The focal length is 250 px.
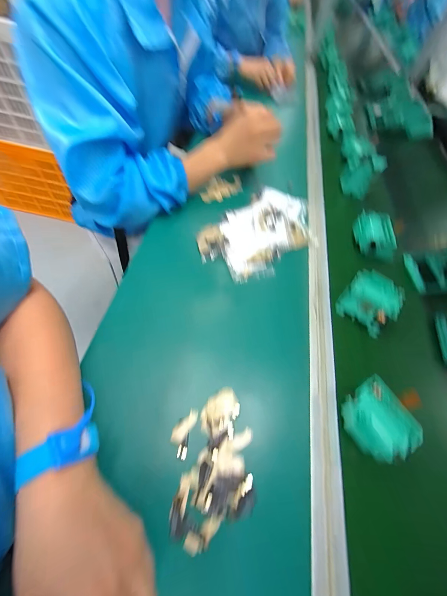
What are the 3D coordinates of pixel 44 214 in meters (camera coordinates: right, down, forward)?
(-1.030, -0.477, 1.458)

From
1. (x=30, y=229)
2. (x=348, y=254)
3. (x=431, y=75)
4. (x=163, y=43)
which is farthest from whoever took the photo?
(x=30, y=229)

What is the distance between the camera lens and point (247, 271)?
446 mm

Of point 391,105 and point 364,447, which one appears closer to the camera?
point 364,447

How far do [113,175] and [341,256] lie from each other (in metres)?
0.677

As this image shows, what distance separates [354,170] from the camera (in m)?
0.565

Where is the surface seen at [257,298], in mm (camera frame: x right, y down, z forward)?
(93, 3, 685)

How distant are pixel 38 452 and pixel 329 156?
892 millimetres

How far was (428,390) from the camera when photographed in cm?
49.7

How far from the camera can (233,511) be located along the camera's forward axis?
266mm

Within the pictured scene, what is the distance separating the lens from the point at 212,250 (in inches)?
17.70

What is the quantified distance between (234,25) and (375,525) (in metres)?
1.261

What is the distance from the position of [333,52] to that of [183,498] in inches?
66.49

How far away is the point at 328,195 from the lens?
2.536ft

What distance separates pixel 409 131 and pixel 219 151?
0.706m

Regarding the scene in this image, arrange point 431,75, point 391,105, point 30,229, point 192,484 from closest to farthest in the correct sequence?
point 192,484 < point 391,105 < point 431,75 < point 30,229

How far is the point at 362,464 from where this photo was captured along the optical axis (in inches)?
18.34

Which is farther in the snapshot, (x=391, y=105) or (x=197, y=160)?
(x=391, y=105)

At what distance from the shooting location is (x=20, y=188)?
1297 mm

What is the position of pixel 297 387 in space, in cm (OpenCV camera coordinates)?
(17.6, 21.4, 60.5)

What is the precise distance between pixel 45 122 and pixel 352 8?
7.651 ft

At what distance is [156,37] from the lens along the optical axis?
0.412 meters

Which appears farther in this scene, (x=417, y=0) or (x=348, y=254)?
(x=417, y=0)
